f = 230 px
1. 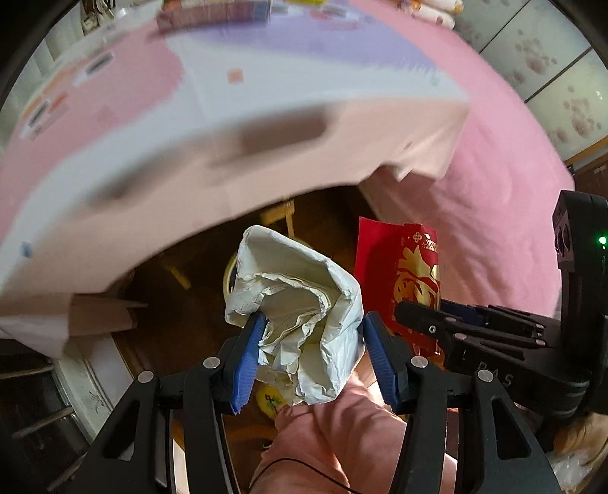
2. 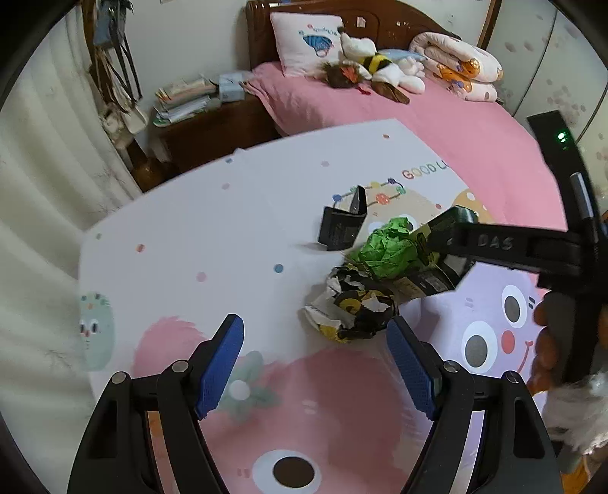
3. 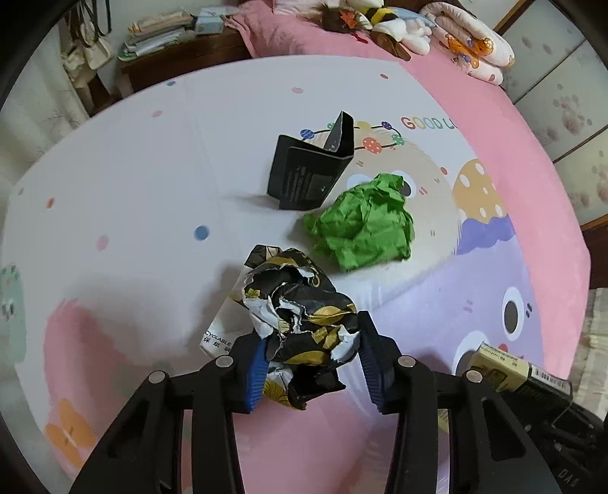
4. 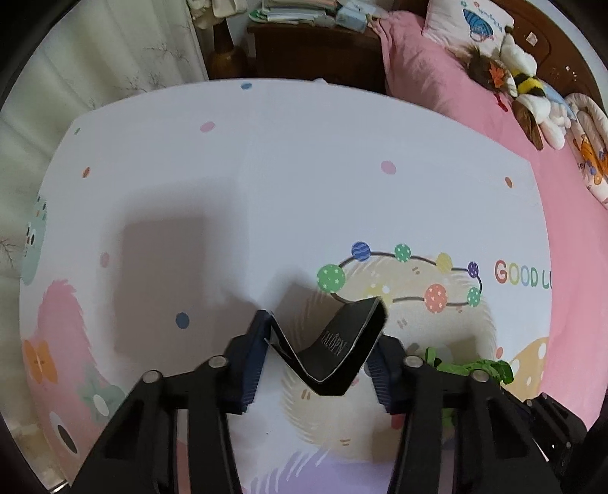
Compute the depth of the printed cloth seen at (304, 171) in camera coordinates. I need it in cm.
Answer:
14.9cm
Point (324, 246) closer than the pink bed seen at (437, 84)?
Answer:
yes
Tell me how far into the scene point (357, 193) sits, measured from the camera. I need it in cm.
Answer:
14.7cm
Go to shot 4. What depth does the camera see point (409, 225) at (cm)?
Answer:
14.5cm
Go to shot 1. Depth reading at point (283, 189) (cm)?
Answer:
22.4cm
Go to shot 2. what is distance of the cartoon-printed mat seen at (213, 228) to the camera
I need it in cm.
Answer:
27.6cm
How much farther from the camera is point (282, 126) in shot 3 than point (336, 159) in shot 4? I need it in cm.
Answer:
2.4cm
